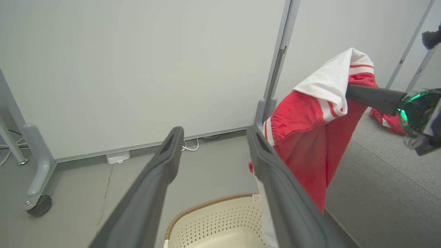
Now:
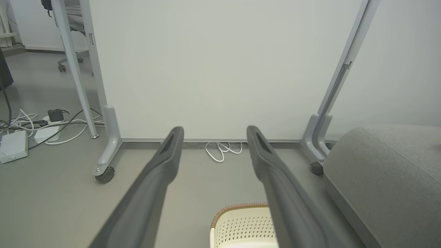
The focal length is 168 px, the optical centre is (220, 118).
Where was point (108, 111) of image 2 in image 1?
[28, 131]
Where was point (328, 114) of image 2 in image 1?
[273, 98]
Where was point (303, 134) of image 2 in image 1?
[254, 120]
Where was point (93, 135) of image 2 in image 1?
[21, 161]
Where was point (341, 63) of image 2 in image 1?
[277, 48]
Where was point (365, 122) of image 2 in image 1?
hidden
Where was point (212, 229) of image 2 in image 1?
[166, 241]
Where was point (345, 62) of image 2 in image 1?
[281, 47]
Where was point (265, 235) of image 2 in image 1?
[230, 227]
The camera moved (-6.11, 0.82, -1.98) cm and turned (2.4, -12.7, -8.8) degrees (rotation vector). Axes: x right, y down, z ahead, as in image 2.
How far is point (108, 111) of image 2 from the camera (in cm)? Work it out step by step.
Match in image 1: (28, 131)
Lens distortion: too large to triangulate
Depth ≈ 71.1 cm
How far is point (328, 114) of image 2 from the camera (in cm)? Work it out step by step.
Match in image 1: (273, 98)
Lens distortion: small
Corrected for the turn = (273, 98) rotated by (-2.4, 12.7, 8.8) degrees = (320, 116)
Disparity in x = 320 - 328 = -8 px, too small to triangulate
Depth ≈ 87.6 cm
